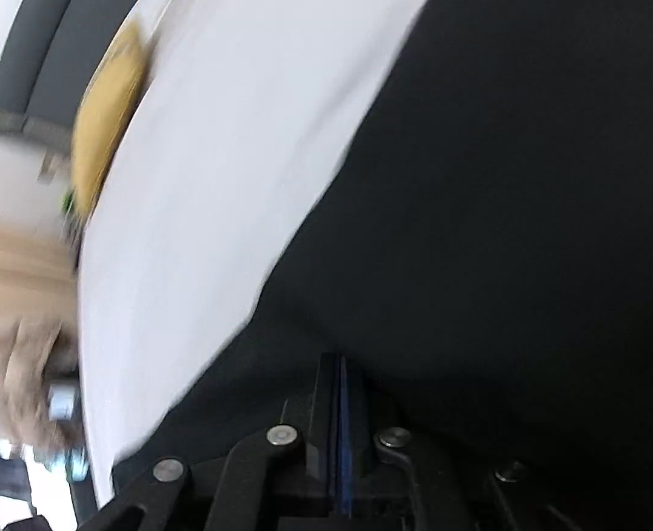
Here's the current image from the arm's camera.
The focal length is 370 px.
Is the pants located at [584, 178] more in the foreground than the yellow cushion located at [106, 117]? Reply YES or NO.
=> YES
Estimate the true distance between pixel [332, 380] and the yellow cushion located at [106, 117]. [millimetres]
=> 836
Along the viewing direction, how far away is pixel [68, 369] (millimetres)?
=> 1212
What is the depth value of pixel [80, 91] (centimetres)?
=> 130.8
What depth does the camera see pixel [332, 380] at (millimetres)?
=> 109
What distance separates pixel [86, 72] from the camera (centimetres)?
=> 126.6
